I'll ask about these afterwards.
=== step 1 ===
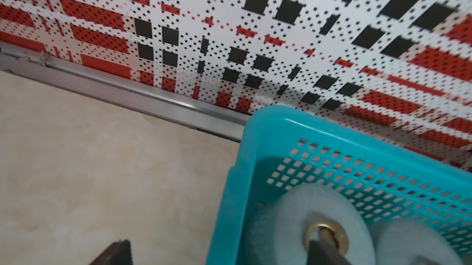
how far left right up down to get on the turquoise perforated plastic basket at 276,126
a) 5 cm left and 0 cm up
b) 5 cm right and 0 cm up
b)

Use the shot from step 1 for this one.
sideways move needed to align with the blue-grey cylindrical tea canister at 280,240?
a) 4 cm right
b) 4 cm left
a)

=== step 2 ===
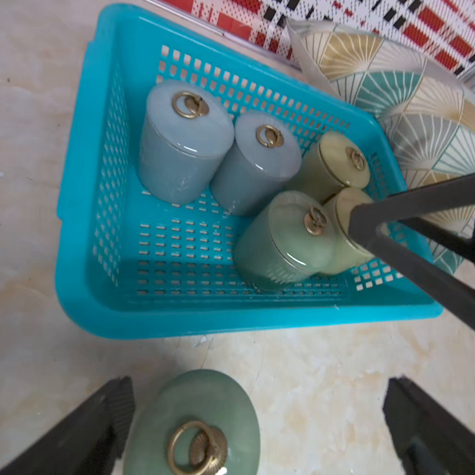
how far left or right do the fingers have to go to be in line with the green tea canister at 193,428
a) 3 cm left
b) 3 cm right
a)

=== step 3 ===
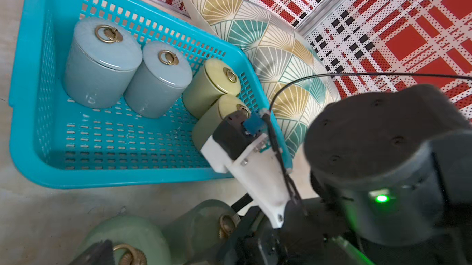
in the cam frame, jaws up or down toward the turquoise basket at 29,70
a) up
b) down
a)

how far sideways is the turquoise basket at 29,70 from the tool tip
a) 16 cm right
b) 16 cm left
b)

